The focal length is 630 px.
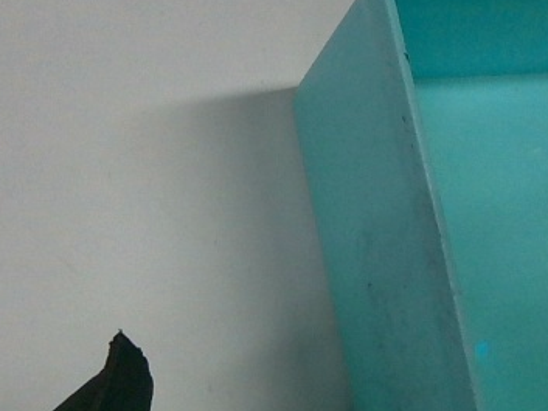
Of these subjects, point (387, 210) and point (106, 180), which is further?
point (106, 180)

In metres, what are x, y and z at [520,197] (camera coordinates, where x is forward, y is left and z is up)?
(0.300, -0.123, 0.004)

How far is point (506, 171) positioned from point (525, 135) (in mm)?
24

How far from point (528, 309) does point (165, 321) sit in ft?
0.559

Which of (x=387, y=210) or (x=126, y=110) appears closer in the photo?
(x=387, y=210)

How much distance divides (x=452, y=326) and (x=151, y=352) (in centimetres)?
11.9

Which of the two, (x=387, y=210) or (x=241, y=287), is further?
(x=241, y=287)

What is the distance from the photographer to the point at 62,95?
245mm

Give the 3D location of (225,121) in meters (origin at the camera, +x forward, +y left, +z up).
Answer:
(0.260, 0.019, 0.034)

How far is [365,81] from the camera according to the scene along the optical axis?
0.193 m

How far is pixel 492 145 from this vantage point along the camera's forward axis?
30.0 centimetres

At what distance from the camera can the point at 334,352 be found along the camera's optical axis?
253mm

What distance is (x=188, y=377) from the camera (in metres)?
0.235

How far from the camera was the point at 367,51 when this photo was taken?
0.614ft

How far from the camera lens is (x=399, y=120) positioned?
6.57 inches

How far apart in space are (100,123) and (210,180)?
4.5 cm

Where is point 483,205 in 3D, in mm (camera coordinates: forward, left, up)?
(290, -100, 0)

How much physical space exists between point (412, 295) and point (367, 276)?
0.039m

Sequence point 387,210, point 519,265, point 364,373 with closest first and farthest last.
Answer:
1. point 387,210
2. point 364,373
3. point 519,265

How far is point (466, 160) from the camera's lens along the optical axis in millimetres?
292

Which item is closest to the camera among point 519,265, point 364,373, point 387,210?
point 387,210

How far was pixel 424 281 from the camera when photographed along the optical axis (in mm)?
168

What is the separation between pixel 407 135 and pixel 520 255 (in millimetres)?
159
